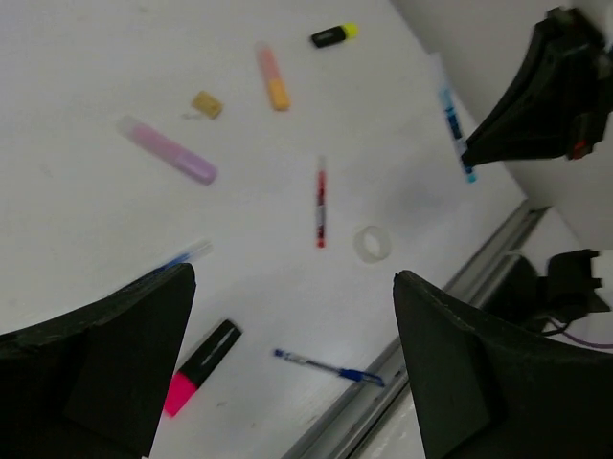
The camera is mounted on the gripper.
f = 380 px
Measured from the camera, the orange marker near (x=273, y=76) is 21.6 inches away.
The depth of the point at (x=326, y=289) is 18.9 inches.
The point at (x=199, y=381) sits 14.2 inches from the camera.
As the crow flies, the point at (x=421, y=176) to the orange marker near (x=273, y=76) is 11.6 inches.
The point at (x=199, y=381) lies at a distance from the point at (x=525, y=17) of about 31.6 inches.
